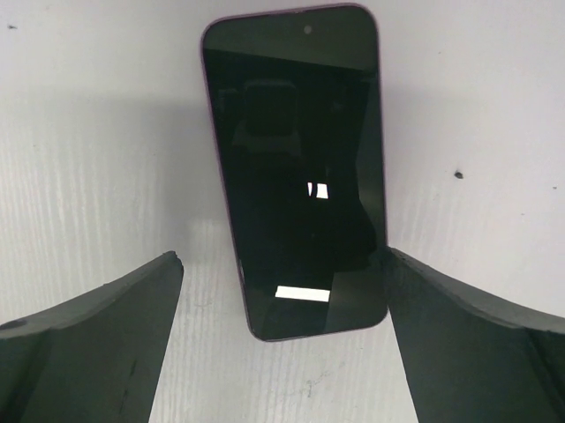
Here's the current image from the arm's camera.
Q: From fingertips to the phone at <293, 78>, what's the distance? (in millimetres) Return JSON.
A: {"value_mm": 74}
